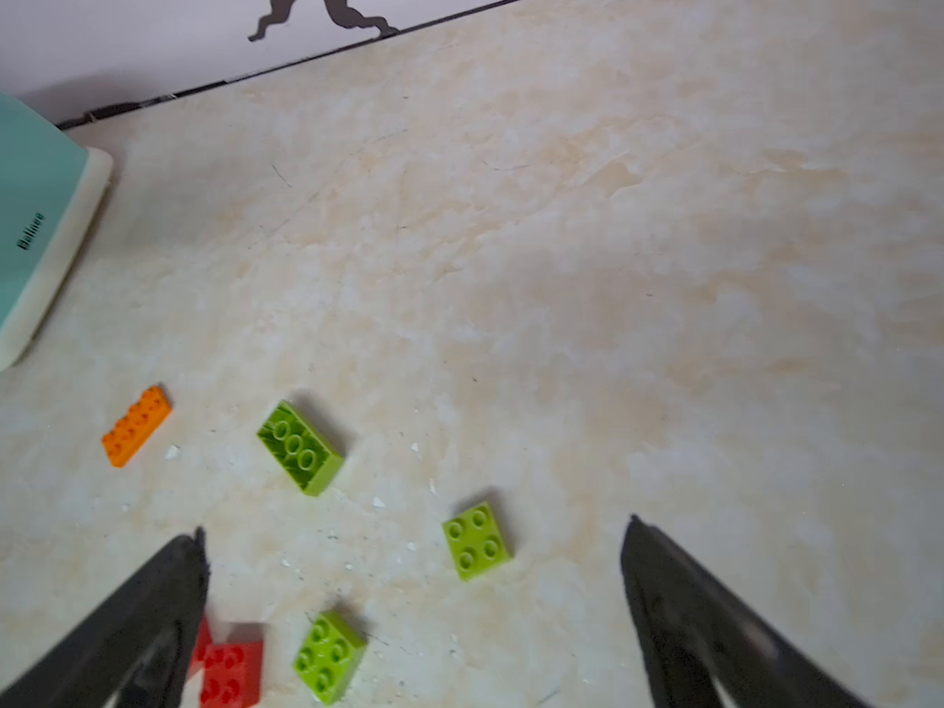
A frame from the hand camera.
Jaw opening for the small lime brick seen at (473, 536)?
Around 3.2 centimetres across.
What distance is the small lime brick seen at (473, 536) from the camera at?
About 28.3 centimetres from the camera.
